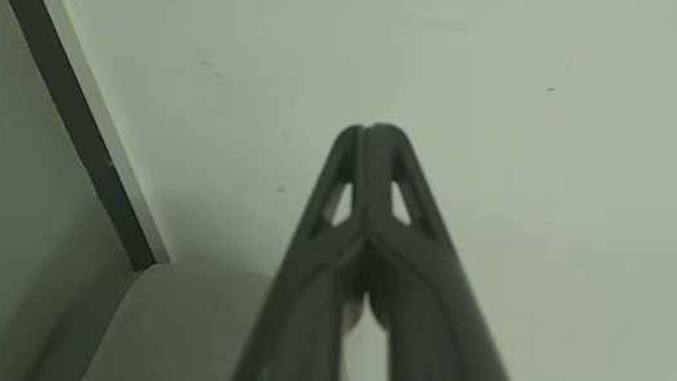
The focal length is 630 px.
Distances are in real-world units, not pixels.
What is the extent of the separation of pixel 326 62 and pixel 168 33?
6.96 inches

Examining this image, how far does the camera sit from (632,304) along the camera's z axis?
88.3cm

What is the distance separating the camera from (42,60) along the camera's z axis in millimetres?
708

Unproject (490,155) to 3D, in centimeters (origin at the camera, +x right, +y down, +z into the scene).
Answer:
(18.8, -4.3, 75.0)

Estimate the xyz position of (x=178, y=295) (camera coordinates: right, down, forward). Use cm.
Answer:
(-18.8, 12.4, 76.3)

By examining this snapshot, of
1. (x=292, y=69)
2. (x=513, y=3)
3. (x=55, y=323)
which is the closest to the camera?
(x=513, y=3)

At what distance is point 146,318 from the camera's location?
0.738 meters

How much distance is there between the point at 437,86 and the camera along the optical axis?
694 mm

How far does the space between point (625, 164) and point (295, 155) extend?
0.403m

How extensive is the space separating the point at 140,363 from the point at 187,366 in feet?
0.175

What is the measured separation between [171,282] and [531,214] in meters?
0.466

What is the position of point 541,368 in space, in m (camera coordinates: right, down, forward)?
(0.326, 0.282, 0.999)

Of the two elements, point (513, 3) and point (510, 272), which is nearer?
point (513, 3)

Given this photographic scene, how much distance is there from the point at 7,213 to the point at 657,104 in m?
0.740

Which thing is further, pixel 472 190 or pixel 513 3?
pixel 472 190

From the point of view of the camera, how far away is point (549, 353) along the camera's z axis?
97.3 centimetres

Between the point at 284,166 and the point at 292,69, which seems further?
the point at 284,166

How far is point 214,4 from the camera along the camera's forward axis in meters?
0.649

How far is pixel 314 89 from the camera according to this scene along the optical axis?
0.709 m

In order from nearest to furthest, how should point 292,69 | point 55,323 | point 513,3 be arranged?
point 513,3, point 292,69, point 55,323

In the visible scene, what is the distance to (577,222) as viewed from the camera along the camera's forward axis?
80.4 centimetres

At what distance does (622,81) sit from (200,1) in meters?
0.471

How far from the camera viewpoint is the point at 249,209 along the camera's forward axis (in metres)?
0.841
